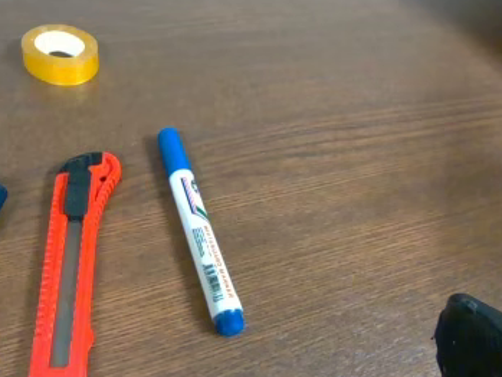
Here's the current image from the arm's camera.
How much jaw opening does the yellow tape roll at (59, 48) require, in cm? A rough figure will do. 5 centimetres
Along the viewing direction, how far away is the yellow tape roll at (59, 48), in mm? 364 millimetres
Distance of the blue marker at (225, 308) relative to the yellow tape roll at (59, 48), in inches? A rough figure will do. 10 inches
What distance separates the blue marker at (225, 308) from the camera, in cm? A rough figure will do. 23 centimetres
